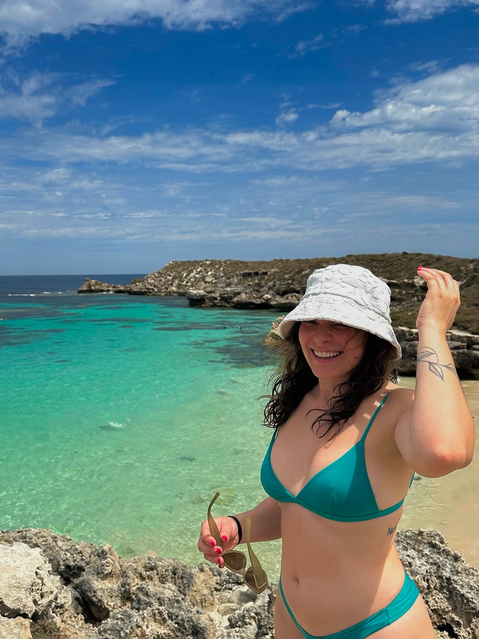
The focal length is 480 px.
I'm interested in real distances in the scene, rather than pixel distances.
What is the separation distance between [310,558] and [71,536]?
6568 millimetres

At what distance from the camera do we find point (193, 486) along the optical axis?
892 centimetres

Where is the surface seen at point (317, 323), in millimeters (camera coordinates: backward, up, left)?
(-1767, -15, -283)

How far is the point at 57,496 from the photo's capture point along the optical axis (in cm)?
848

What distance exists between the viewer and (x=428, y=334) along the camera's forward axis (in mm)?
1475

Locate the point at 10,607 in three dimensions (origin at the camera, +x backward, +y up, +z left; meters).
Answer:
(-3.57, -2.14, 1.71)

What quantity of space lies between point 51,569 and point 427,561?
3437 mm

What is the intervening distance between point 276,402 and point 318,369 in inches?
16.4

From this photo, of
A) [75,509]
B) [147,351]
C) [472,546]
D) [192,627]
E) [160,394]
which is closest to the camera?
[192,627]

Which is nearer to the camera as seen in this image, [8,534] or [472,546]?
[8,534]

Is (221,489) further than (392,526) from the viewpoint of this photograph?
Yes

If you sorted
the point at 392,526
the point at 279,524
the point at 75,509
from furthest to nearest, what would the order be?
the point at 75,509
the point at 279,524
the point at 392,526

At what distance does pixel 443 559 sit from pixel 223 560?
3065mm

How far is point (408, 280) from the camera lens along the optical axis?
4120cm

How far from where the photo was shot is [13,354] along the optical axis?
73.5 feet

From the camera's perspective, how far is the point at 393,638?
156 cm

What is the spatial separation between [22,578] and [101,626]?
2.49ft

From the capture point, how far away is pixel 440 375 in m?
1.39

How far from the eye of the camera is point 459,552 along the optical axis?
658 cm

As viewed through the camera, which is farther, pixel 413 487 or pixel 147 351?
pixel 147 351

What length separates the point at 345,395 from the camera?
5.68 feet

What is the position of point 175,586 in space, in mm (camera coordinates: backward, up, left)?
(-4520, -2473, 604)

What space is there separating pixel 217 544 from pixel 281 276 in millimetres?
54998
